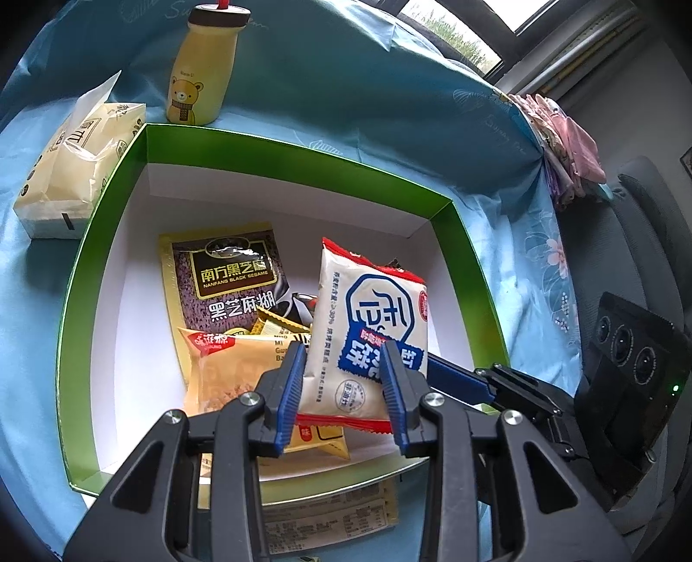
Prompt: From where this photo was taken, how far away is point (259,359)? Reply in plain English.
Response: Along the camera's viewing axis, point (259,359) is 12.0 cm out.

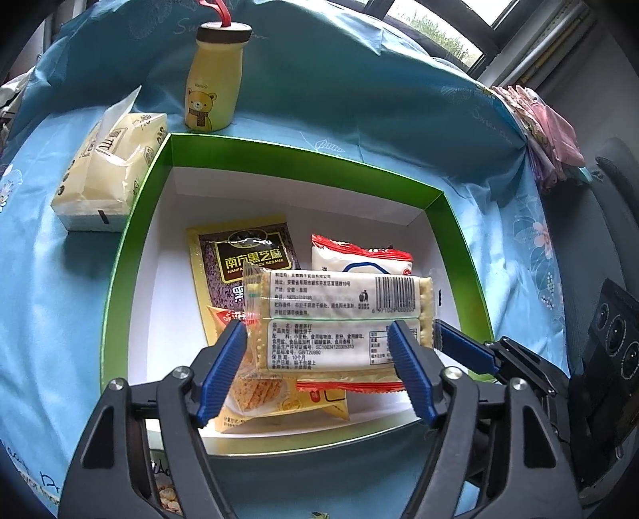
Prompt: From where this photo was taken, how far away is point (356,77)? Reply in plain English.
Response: Along the camera's viewing axis, point (356,77) is 30.4 cm out.

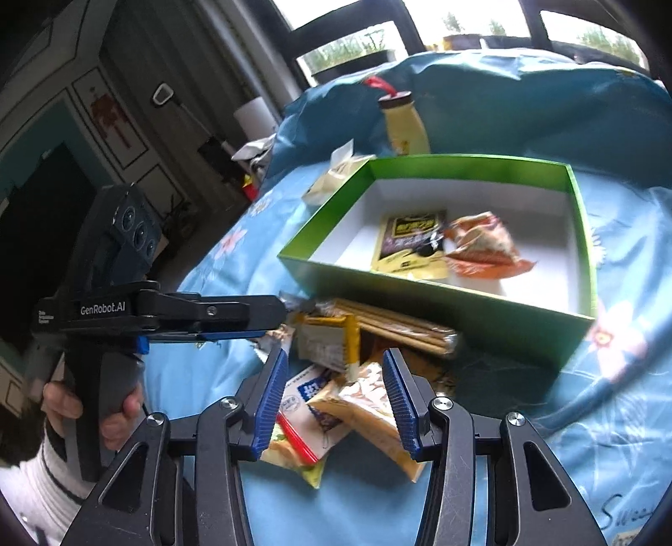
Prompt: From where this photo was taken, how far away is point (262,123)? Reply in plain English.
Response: Along the camera's viewing axis, point (262,123) is 100.1 cm out.

